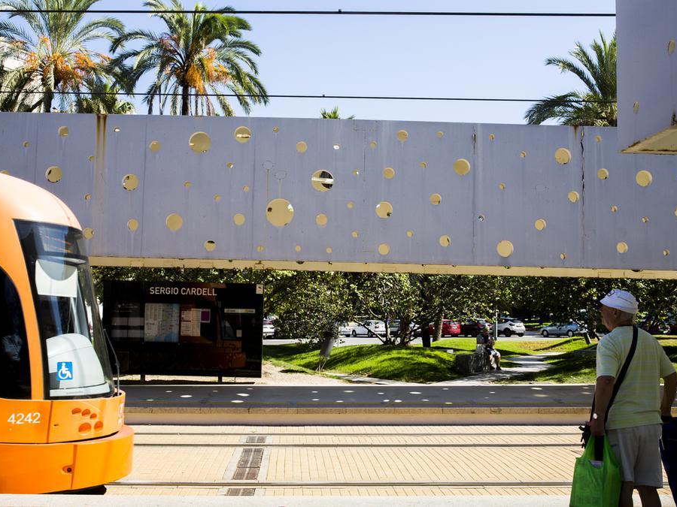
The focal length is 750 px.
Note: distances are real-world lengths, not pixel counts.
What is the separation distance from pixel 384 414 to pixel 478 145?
17.9 feet

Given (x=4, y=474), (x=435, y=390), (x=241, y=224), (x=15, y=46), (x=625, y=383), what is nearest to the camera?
(x=625, y=383)

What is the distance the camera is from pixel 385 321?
28918 mm

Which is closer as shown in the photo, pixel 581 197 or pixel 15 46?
pixel 581 197

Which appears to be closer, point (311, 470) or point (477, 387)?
point (311, 470)

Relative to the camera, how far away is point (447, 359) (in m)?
25.8

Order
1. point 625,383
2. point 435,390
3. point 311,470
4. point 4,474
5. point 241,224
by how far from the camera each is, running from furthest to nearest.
point 435,390 > point 241,224 > point 311,470 > point 4,474 > point 625,383

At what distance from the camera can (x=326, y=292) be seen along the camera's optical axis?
27057mm

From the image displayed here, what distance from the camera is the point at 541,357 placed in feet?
103

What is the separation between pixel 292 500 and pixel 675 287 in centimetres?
2055

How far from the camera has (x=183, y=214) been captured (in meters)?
14.2

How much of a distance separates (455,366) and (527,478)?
15492 mm

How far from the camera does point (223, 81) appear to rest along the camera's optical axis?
24020 mm

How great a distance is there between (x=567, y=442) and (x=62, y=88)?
19248 mm

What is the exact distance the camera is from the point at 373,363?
2595cm

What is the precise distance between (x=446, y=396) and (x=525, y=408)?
226 centimetres

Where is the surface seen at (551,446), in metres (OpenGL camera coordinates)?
(3.10, -2.83, -11.08)

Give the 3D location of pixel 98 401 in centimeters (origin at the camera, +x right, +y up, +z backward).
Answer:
(-209, -129, -640)

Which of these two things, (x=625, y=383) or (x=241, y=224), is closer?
(x=625, y=383)

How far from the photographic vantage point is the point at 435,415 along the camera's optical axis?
44.4 ft

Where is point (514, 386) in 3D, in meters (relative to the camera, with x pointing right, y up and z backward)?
(4.17, -3.17, -18.00)

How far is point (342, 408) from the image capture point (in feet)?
43.8

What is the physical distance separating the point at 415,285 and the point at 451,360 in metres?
3.95
